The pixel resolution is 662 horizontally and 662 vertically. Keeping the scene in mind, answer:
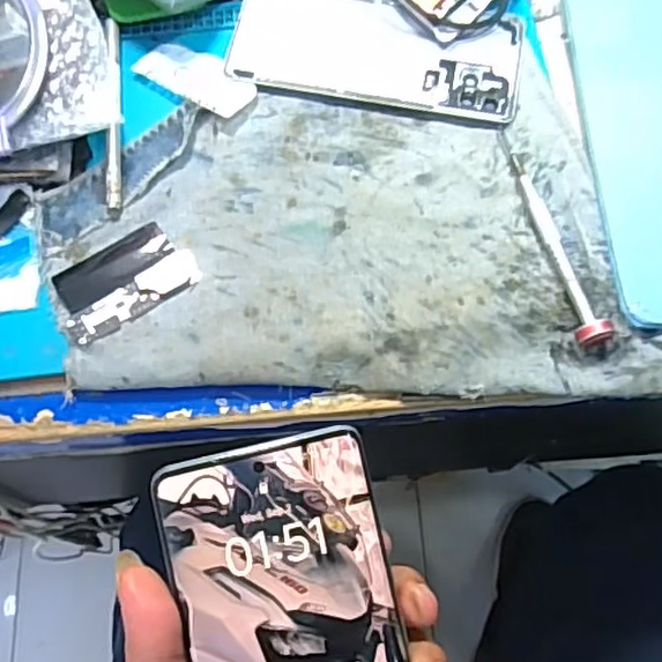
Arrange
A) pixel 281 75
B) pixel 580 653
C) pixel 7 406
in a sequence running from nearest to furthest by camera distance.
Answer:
pixel 7 406 → pixel 281 75 → pixel 580 653

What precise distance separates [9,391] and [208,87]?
191 mm

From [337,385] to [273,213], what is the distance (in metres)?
0.097

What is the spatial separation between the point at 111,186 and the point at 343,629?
0.799ft

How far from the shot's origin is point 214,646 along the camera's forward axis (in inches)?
9.59

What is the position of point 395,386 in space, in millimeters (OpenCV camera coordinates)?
(31, 26, 339)

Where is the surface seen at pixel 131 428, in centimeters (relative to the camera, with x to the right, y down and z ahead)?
(-9.6, 4.6, 34.0)

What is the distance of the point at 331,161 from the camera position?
376mm

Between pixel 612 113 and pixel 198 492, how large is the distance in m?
0.292

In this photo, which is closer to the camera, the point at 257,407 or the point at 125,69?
the point at 257,407

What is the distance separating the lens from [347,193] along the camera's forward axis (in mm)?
370

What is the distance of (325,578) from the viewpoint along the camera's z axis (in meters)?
0.248

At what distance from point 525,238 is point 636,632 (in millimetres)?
332

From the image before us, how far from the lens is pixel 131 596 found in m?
0.238

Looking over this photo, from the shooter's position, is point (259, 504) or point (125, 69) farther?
point (125, 69)

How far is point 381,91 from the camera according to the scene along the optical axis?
15.09 inches

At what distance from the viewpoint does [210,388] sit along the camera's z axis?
344mm

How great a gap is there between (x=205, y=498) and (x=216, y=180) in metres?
0.188

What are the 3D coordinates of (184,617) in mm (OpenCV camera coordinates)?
(-50, 97, 242)

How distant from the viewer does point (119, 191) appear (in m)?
0.364

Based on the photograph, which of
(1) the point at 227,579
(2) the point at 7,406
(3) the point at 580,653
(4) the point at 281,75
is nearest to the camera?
(1) the point at 227,579

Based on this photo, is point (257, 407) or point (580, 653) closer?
point (257, 407)

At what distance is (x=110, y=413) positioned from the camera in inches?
13.48
